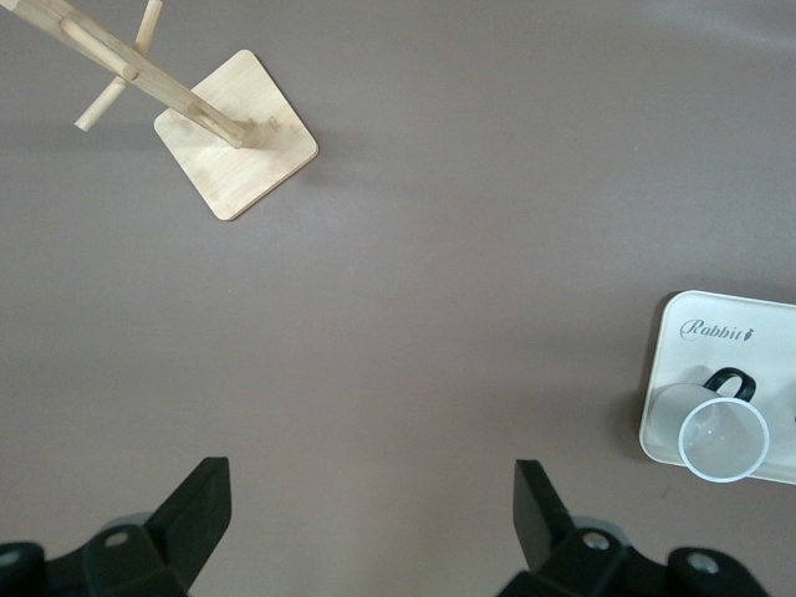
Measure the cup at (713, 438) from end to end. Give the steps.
Actual size ≈ 11.0 cm
Opposite edges: (696, 385), (728, 482)
Apparent size = √((728 - 696)² + (482 - 385)²) = 102 px
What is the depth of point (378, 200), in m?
0.619
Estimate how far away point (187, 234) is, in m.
0.639
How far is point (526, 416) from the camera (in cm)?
62.5
